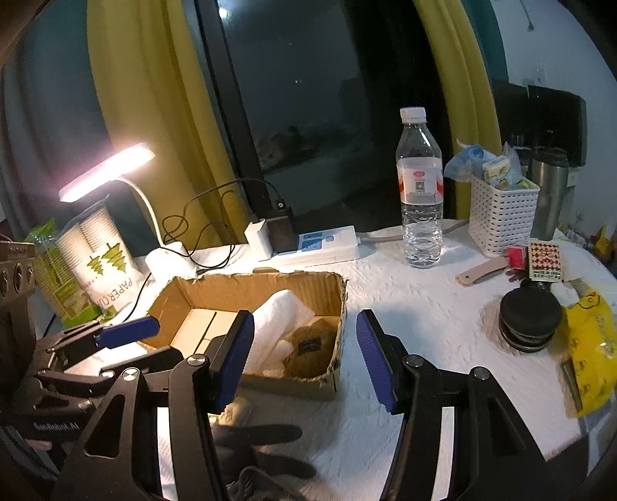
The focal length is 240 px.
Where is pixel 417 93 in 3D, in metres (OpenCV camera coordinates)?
(0.395, -0.559, 0.627)

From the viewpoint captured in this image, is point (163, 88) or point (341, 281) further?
point (163, 88)

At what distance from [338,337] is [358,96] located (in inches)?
29.57

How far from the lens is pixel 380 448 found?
0.482 ft

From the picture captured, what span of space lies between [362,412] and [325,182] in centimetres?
71.3

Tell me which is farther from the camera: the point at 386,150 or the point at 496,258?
the point at 386,150

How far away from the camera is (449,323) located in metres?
0.234

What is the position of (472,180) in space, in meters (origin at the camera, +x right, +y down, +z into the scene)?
(0.273, -0.117, 0.303)

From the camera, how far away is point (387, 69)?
1.937 ft

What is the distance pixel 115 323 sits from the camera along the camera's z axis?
358 mm

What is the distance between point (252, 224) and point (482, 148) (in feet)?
1.329

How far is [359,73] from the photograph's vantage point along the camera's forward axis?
1.970 feet

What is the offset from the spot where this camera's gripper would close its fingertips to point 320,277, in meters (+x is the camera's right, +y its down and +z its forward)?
(0.017, -0.009, 0.137)

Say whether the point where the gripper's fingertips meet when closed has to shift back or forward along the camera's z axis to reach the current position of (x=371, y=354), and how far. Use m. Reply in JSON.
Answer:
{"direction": "back", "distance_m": 0.036}

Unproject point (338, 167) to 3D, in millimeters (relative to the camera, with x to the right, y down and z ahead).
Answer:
(111, -287, 757)

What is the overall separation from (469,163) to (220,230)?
2.034 feet

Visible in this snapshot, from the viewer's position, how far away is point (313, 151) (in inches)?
28.62

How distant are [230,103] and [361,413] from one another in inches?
31.07

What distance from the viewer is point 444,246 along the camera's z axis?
35.1 cm

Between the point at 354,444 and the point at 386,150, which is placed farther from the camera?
the point at 386,150

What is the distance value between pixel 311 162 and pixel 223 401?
76.3cm

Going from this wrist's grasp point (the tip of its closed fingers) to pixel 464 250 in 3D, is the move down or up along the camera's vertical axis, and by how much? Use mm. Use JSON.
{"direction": "up", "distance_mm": 40}

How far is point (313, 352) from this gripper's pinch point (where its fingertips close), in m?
0.104

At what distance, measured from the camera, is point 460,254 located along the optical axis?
12.72 inches

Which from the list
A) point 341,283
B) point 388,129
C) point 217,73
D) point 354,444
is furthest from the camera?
point 388,129

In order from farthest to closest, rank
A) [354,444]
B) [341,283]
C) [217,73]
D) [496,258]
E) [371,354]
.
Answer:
[217,73], [496,258], [341,283], [354,444], [371,354]

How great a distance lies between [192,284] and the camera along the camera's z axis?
12.84 inches
